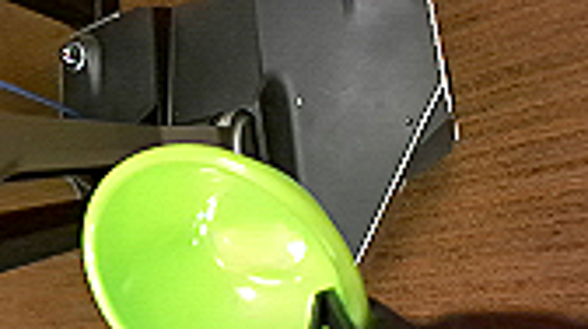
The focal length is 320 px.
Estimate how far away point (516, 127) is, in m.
0.604
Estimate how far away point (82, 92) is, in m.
0.583
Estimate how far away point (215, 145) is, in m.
0.363
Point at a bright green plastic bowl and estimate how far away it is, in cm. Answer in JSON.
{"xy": [215, 246], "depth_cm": 16.6}
